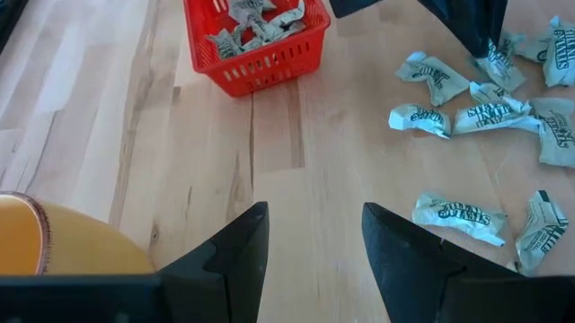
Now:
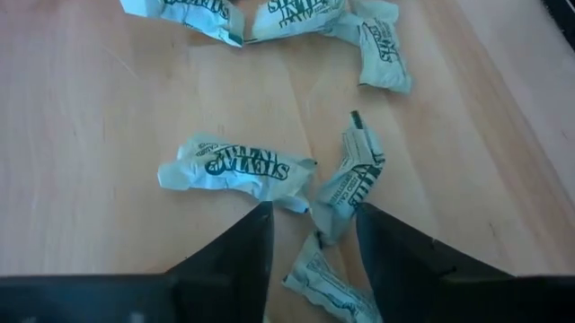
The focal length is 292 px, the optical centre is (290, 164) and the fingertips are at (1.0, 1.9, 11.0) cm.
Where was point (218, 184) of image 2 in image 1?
[444, 223]
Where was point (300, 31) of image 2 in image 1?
[492, 127]
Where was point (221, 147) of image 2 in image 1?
[446, 203]
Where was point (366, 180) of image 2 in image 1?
[553, 236]
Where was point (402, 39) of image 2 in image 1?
out of view
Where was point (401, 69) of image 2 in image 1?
out of view
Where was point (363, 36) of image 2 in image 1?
[542, 129]
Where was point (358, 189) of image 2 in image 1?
[548, 241]
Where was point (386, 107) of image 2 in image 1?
[564, 179]
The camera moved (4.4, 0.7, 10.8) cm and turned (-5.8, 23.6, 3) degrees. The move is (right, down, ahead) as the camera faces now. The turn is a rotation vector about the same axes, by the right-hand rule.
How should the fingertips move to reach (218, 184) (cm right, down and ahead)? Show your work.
Same point in image 1: (444, 223)
Lens distortion: small
Without the rotation = (444, 223) rotated by (5.8, -23.6, -3) degrees = (312, 183)
Parallax in x = 312 - 218 = 94 px
Pixels from centre = 312 - 290 = 22 px
Depth = (focal length * move right - pixels from centre * move ahead) / parallax = (292 * 4.4 - 22 * 10.8) / 94 = (1284.8 - 237.6) / 94 = 1047.2 / 94 = 11.1 cm
Right of the camera = (x - centre x) * depth / focal length = (218 - 290) * 11.1 / 292 = -2.7 cm
Down from the camera = (y - centre y) * depth / focal length = (184 - 164) * 11.1 / 292 = 0.8 cm
Offset = (right, down, depth) - fingertips = (-2.7, 0.8, 11.1) - (1.0, 1.9, 11.0) = (-3.7, -1.1, 0.1) cm
If I closed now, would that point be between the fingertips? maybe
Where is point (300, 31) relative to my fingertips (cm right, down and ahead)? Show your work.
Same point in image 1: (492, 127)
Lens distortion: small
Without the rotation = (492, 127) rotated by (5.8, -23.6, -3) degrees = (347, 99)
Parallax in y = 99 - 31 = 68 px
Pixels from centre = 99 - 164 = -65 px
Depth = (focal length * move down - pixels from centre * move ahead) / parallax = (292 * 0.7 - (-65) * 10.8) / 68 = (204.4 - (-702)) / 68 = 906.4 / 68 = 13.3 cm
Right of the camera = (x - centre x) * depth / focal length = (300 - 290) * 13.3 / 292 = 0.5 cm
Down from the camera = (y - centre y) * depth / focal length = (31 - 164) * 13.3 / 292 = -6.1 cm
Offset = (right, down, depth) - fingertips = (0.5, -6.1, 13.3) - (1.0, 1.9, 11.0) = (-0.5, -8.0, 2.3) cm
If I closed now, would that point be between the fingertips? no
